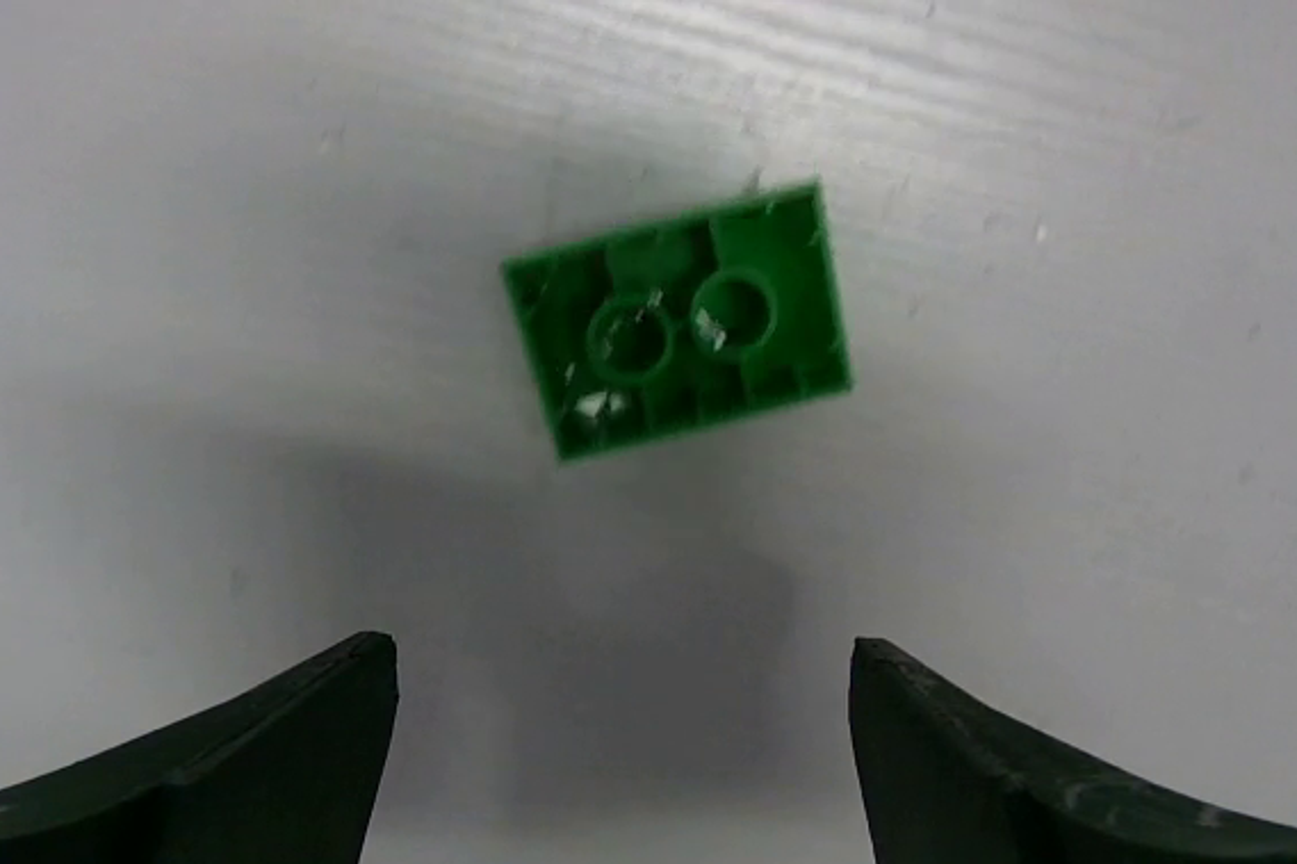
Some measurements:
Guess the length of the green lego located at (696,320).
about 0.048 m

